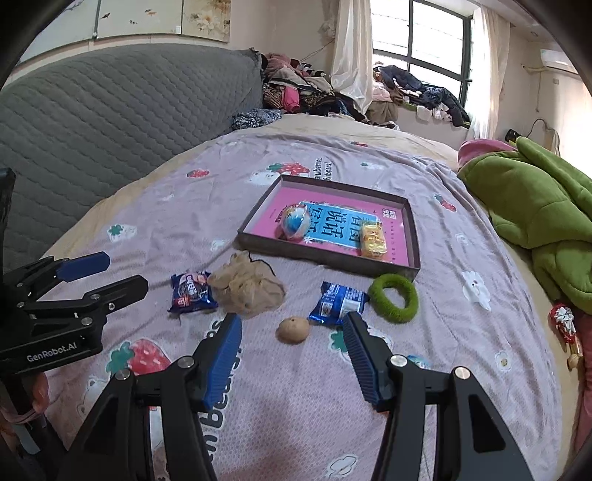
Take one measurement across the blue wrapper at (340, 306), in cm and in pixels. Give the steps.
Physical size ≈ 5.3 cm
Edges: (319, 300), (361, 312)
Size in pixels = √((361 - 319)² + (312 - 300)²) = 44 px
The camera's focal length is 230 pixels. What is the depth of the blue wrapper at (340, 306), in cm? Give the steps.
Distance = focal length × physical size / size in pixels = 230 × 5.3 / 44 = 27.7 cm
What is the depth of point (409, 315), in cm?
26.6
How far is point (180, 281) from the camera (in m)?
0.283
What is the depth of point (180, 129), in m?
0.784
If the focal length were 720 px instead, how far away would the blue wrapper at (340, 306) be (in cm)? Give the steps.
Distance = focal length × physical size / size in pixels = 720 × 5.3 / 44 = 86.7 cm
